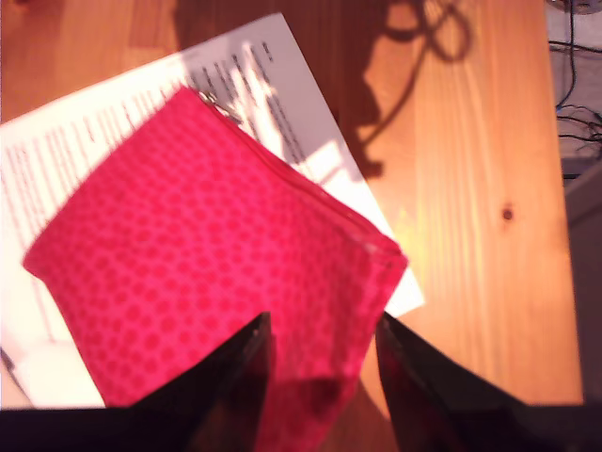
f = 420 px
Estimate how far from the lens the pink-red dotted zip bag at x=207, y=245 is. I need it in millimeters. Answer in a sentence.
The distance from the camera to the pink-red dotted zip bag at x=207, y=245 is 209 mm.

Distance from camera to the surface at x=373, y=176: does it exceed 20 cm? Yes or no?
yes

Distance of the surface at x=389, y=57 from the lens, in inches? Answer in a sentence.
The distance between the lens and the surface at x=389, y=57 is 10.8 in.

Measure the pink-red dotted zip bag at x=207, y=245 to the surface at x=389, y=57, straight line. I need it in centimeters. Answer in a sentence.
The distance of the pink-red dotted zip bag at x=207, y=245 from the surface at x=389, y=57 is about 17.0 cm.

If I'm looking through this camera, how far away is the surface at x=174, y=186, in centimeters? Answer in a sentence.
From the viewpoint of this photo, the surface at x=174, y=186 is 21.8 cm away.

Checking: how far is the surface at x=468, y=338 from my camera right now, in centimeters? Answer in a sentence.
The surface at x=468, y=338 appears at a camera distance of 23.9 cm.

